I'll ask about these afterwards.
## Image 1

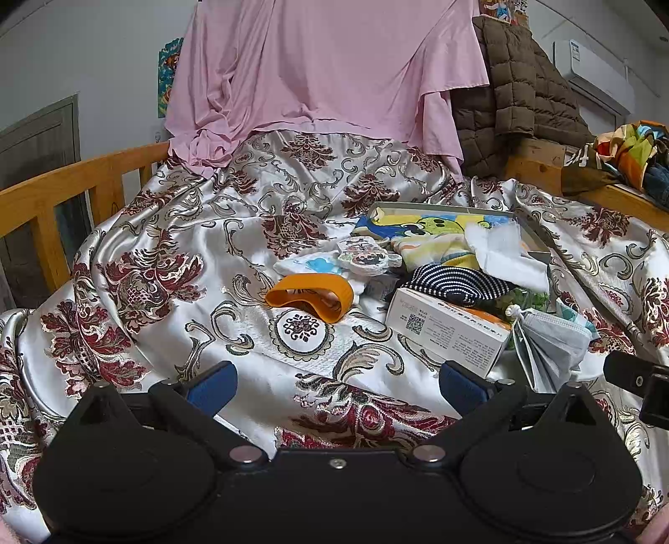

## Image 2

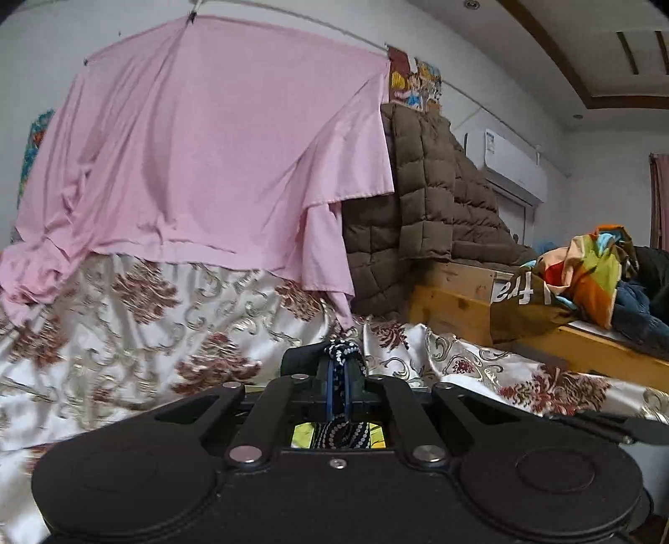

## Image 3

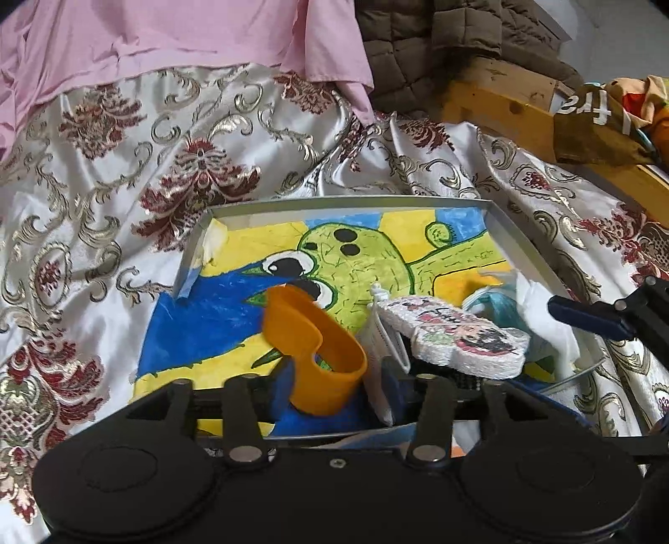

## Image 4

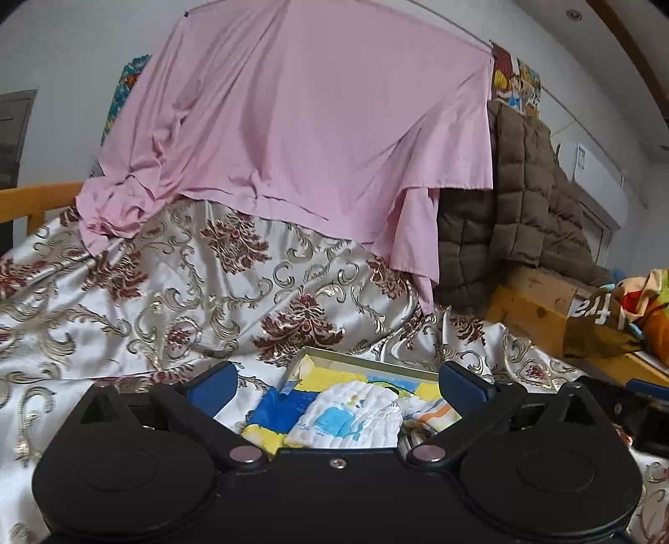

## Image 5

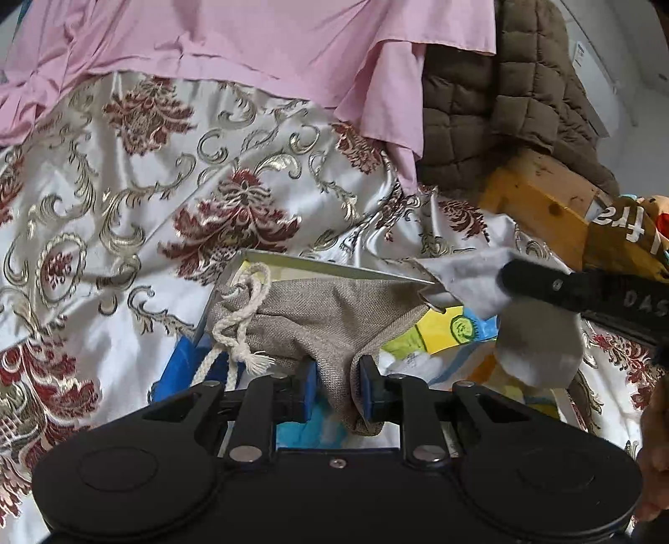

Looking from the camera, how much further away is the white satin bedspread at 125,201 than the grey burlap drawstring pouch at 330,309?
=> 11.6 centimetres
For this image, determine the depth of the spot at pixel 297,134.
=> 42.2 centimetres
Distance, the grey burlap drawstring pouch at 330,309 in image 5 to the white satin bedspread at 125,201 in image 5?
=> 28.6 centimetres
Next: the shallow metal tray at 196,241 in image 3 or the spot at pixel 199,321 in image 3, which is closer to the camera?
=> The spot at pixel 199,321 in image 3
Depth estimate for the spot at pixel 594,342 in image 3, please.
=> 20.6 centimetres
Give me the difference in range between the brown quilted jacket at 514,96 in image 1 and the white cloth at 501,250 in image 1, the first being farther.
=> 37.1 centimetres
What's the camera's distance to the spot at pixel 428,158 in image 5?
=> 60.3 centimetres
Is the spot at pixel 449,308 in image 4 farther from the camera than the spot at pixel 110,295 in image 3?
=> Yes
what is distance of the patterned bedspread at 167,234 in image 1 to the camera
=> 37.4 centimetres
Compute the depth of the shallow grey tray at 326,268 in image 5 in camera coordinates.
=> 34.7 centimetres
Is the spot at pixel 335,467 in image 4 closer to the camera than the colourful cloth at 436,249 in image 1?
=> Yes
